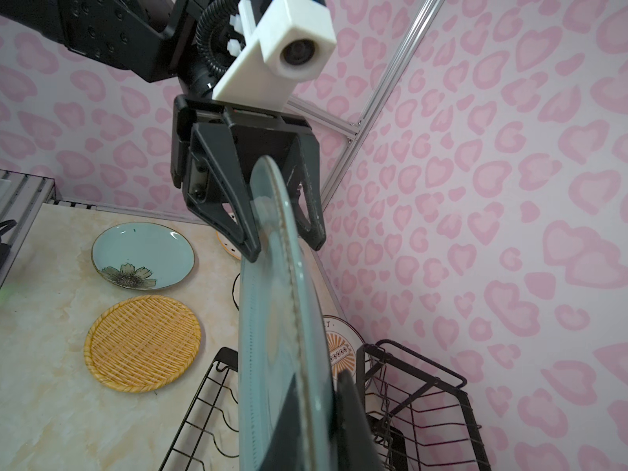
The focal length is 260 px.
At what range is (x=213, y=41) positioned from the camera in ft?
0.694

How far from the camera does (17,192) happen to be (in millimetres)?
595

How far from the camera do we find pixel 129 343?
482 millimetres

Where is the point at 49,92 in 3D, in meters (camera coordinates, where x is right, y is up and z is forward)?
(-0.551, 0.280, 0.563)

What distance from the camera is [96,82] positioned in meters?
0.577

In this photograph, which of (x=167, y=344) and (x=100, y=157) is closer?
(x=167, y=344)

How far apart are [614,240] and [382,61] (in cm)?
63.8

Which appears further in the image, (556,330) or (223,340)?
(223,340)

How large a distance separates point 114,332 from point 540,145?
83.0 cm

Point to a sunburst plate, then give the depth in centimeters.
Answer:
(340, 346), 70.0 centimeters

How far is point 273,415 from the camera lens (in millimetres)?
147

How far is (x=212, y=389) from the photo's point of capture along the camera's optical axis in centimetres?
49.2

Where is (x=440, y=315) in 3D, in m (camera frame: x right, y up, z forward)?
(0.281, -0.166, 0.578)

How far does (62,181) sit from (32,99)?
18.4 cm

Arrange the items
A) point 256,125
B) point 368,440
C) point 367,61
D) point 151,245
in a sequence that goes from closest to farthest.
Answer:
point 368,440, point 256,125, point 151,245, point 367,61

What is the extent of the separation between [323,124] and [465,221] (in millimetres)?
455

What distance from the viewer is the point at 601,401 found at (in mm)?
370

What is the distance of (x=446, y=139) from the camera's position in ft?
2.037
